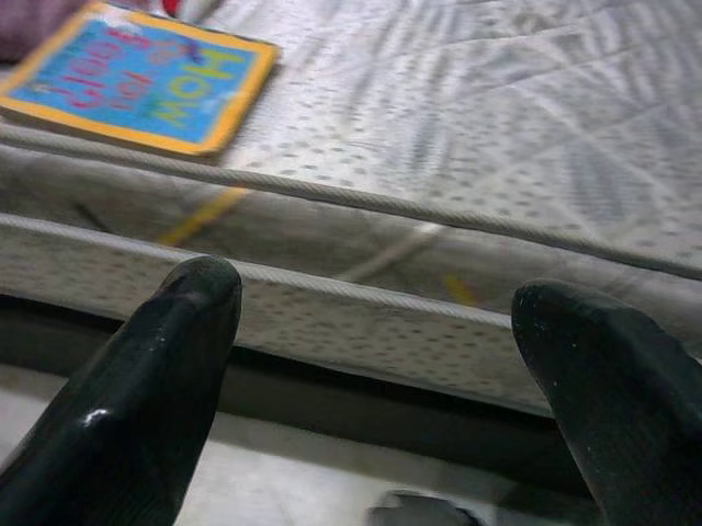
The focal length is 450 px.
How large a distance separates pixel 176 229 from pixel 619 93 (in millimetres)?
454

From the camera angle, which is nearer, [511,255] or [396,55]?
[511,255]

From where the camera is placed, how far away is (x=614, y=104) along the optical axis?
446 millimetres

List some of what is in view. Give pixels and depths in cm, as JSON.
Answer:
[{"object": "book", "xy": [136, 76], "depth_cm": 37.8}]

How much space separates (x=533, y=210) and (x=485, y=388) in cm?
18.5

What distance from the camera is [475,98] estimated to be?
43.3 centimetres

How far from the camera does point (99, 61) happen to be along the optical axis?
0.38 m

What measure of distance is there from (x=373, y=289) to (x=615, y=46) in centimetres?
45.4

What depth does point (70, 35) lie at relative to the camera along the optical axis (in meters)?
0.39

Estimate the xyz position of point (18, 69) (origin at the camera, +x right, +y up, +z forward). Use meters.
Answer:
(-0.272, 0.157, 0.362)

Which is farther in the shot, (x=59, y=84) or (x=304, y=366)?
(x=304, y=366)

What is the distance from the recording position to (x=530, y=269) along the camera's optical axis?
1.047 feet

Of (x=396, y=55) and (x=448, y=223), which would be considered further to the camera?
(x=396, y=55)

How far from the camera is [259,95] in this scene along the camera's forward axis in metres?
0.40

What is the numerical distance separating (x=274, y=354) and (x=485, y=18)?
0.48 m

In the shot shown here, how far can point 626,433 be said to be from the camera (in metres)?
0.06

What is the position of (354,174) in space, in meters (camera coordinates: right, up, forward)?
(0.000, 0.068, 0.346)

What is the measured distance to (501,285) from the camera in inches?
12.87
